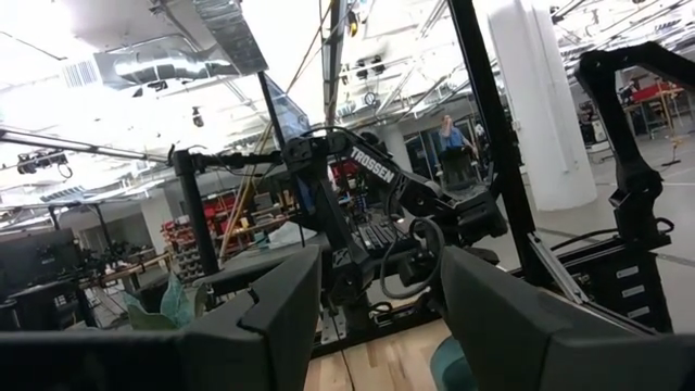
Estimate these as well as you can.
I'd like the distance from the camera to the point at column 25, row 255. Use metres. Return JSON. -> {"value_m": 3.481}
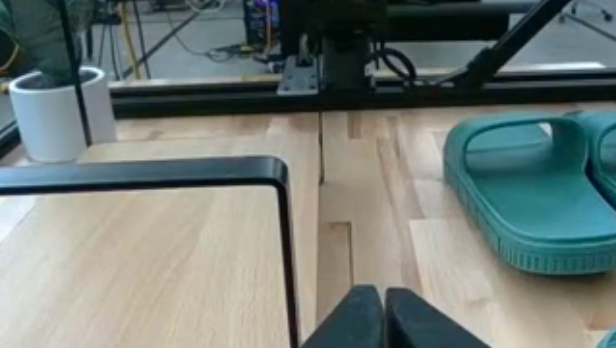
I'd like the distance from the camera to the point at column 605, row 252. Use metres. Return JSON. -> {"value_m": 0.359}
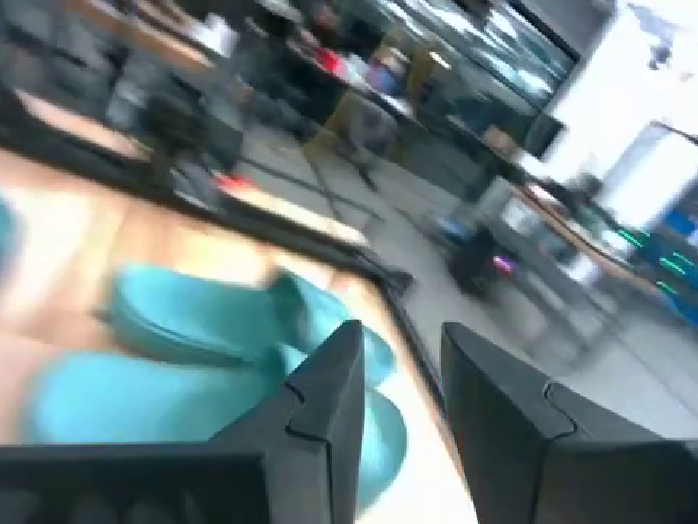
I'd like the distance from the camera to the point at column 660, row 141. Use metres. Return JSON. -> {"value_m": 3.807}
